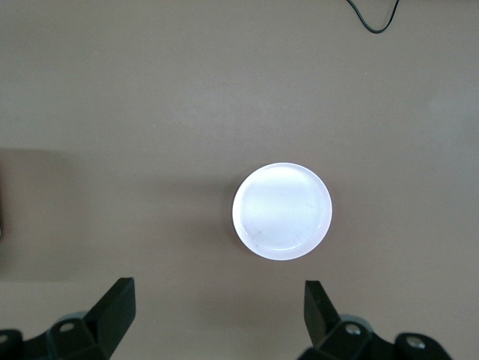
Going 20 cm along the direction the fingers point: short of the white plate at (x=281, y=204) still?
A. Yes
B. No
A. Yes
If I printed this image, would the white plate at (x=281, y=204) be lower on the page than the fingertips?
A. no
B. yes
A. no
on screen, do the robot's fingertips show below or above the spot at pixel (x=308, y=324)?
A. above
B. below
A. above
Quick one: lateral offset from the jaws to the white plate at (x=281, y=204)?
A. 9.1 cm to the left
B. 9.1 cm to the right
B. 9.1 cm to the right
